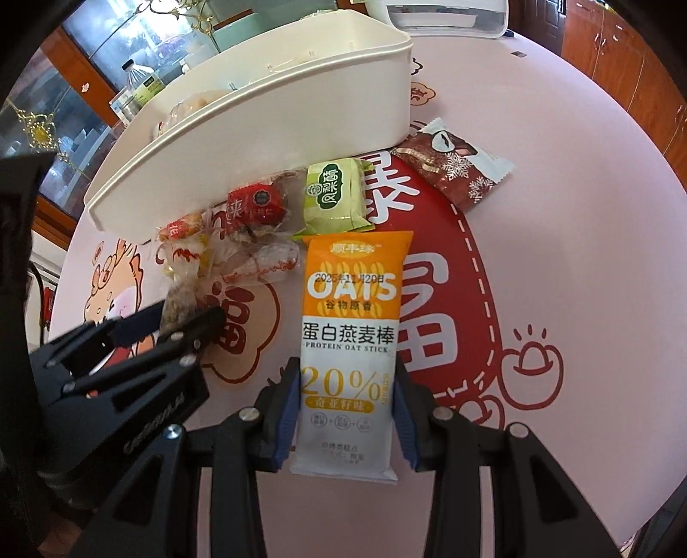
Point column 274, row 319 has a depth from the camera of 15.1cm.
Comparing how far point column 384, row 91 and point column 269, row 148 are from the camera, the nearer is point column 384, row 91.
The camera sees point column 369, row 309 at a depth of 10.4cm.
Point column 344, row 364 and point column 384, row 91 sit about 15.5cm from each other.
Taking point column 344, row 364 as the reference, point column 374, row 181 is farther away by 6.6cm.
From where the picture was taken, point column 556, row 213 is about 13.0cm away.
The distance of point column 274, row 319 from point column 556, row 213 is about 20.1cm.
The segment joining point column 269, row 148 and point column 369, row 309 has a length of 13.2cm.
